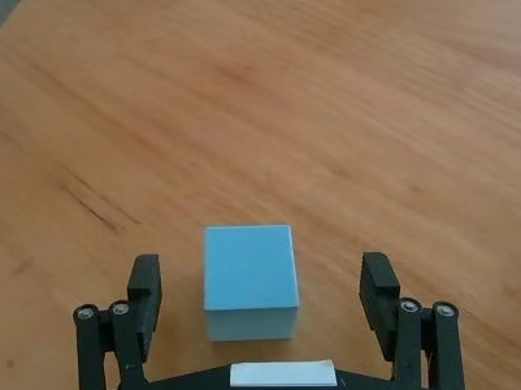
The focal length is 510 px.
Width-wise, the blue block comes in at 0.03 m.
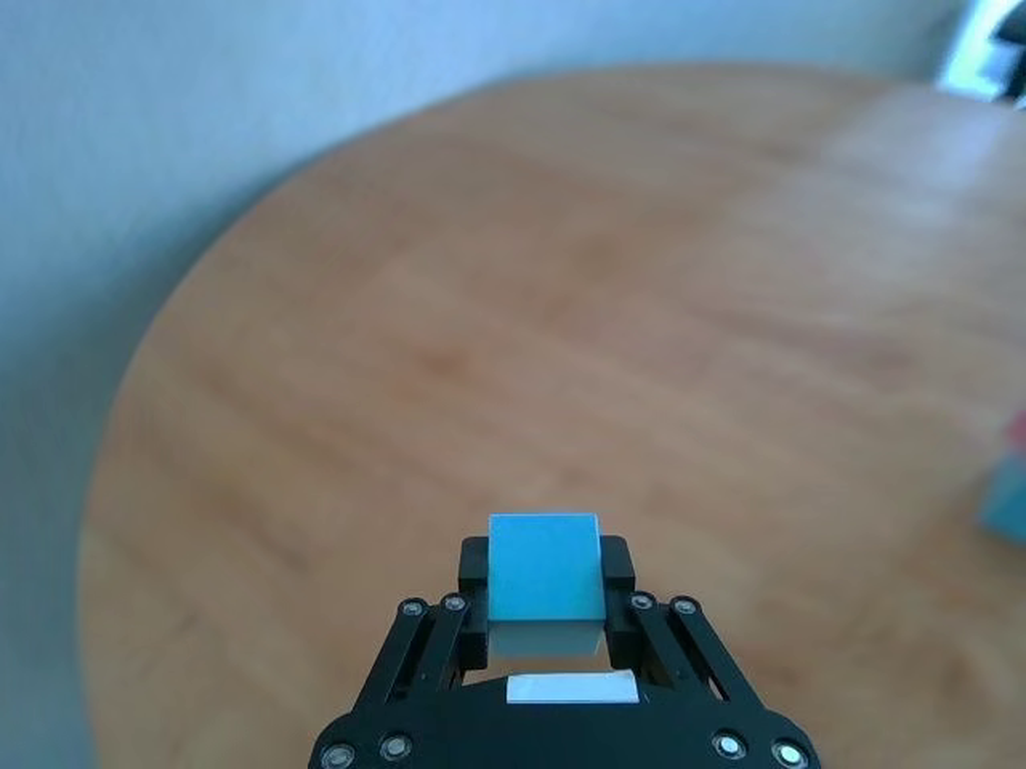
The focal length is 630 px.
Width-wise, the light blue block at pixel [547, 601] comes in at 0.03 m.
